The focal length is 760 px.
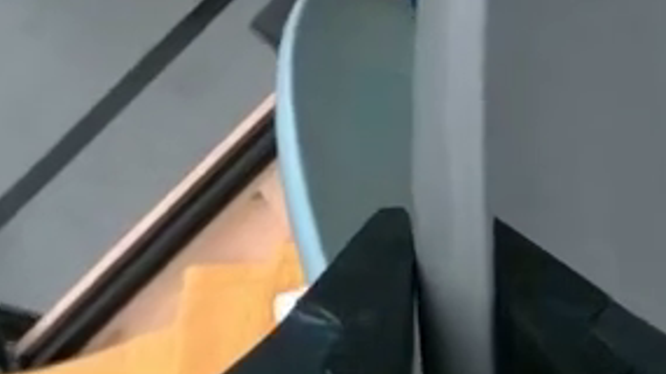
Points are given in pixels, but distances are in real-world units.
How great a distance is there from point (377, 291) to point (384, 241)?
1.4cm

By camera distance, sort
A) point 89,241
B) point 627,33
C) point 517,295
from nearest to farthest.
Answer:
1. point 517,295
2. point 627,33
3. point 89,241

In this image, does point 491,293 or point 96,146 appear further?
point 96,146

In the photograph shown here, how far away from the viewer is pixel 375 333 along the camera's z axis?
70 millimetres

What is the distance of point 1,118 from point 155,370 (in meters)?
1.475

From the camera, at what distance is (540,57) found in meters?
0.154

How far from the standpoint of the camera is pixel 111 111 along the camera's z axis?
1655 mm

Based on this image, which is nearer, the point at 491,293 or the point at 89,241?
the point at 491,293

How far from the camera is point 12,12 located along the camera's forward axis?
190.4 cm

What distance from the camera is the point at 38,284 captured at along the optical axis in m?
1.556

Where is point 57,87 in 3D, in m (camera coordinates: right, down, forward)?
(-0.631, -0.230, 1.747)

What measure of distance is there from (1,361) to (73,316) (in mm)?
55

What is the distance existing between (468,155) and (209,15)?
1627 mm

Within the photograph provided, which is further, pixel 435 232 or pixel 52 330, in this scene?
pixel 52 330

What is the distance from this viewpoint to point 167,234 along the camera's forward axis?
52.6cm

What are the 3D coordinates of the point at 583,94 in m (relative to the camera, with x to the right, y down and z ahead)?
(0.057, -0.021, 0.168)

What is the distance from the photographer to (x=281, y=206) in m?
0.507

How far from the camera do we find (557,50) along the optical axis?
161mm

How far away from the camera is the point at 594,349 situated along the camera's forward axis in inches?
2.60

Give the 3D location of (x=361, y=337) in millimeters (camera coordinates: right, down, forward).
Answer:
(3, 13, 70)

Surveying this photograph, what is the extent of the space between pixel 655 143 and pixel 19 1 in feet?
6.514

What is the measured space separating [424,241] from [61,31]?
6.176 ft

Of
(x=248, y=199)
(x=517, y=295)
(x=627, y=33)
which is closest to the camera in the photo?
(x=517, y=295)
